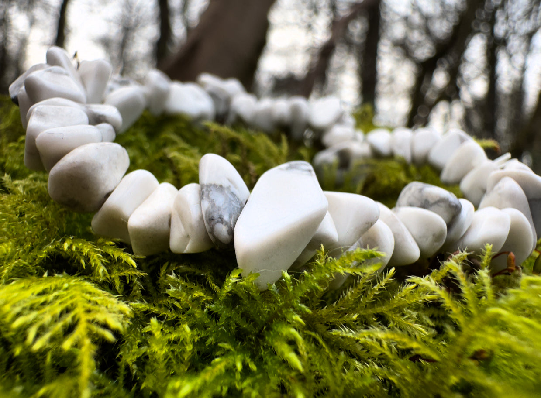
What depth would a depth sensor at the camera report for the white stone bead seen at 278,221, in inches? Number only.

1.8

How far does the camera sit from the gray veined stone seen at 221,198, in inches? Number only.

2.0

How far does the spot at 182,239 lie from the point of view of this shot, in inches? Number only.

2.0

How far is the white stone bead seen at 278,221 from the gray veined stone seen at 221,198, in inches? Number only.

0.3

From this vantage point, how far off is the spot at 76,301, in inches? Number only.

1.6

